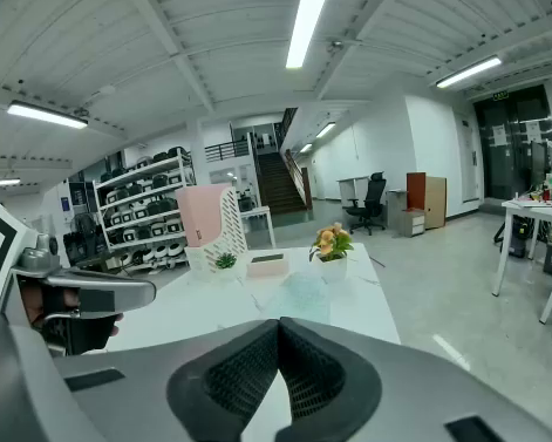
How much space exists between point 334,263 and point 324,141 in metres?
5.51

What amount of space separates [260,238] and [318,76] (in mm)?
3211

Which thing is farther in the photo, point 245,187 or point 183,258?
point 245,187

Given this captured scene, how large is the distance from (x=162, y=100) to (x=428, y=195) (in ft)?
15.40

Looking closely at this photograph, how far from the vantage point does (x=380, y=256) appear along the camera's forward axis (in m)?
2.00

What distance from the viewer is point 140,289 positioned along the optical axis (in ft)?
0.45

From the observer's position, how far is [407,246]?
2.08m

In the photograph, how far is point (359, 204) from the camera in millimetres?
3586

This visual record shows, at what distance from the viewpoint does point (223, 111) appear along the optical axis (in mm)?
3059

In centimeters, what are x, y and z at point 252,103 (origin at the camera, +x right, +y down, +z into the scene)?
(-45.8, -225.5, 306.8)

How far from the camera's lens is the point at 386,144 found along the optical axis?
118.21 inches

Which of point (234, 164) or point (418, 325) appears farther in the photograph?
point (234, 164)

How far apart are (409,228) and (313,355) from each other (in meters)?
3.13

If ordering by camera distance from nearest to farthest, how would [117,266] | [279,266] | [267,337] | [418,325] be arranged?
1. [267,337]
2. [279,266]
3. [418,325]
4. [117,266]

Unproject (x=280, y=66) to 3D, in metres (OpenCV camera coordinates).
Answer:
(0.056, -2.386, 2.250)

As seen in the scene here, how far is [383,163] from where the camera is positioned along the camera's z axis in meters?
3.17

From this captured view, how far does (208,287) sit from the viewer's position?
526 mm

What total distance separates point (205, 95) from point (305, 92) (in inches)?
74.14

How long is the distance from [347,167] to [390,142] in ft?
5.03

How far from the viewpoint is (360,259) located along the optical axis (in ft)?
1.70

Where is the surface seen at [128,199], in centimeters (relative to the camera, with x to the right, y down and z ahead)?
(-271.5, -41.6, 272.7)

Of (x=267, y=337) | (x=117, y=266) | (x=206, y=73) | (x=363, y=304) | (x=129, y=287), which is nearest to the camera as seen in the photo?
(x=267, y=337)

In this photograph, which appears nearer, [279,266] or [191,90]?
[279,266]
